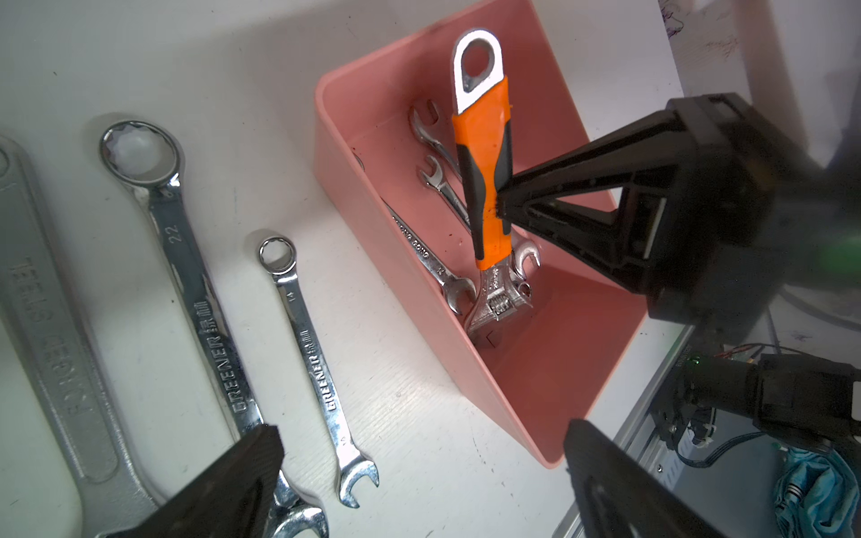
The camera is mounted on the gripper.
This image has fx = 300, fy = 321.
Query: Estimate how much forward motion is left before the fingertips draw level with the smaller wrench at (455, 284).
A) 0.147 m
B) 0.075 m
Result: A
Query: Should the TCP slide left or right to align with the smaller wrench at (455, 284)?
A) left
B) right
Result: B
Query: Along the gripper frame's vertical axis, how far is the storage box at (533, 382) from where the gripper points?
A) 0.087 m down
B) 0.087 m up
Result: A
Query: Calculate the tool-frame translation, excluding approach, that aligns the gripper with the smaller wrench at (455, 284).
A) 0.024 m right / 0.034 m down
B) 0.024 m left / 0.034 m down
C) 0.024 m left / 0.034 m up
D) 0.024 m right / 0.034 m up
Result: A
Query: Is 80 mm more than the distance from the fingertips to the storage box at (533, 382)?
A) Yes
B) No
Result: B
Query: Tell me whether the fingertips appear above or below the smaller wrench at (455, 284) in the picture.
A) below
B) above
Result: A
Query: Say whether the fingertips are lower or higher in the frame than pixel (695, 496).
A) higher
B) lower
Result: A
